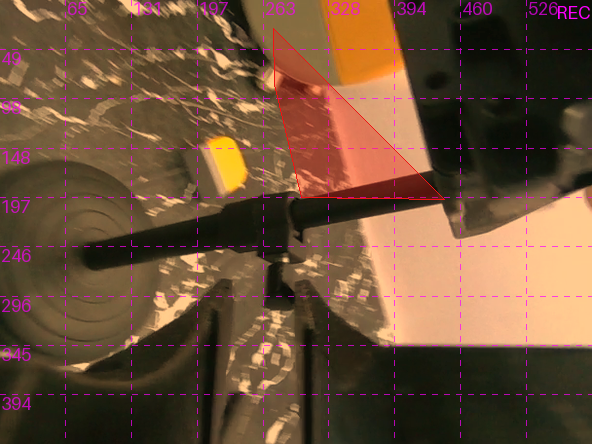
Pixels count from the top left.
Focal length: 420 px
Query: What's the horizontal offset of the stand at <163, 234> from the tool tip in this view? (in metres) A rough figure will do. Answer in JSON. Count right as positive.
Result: {"right_m": -0.05}
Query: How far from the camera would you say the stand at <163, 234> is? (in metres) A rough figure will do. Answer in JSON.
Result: {"result_m": 0.19}
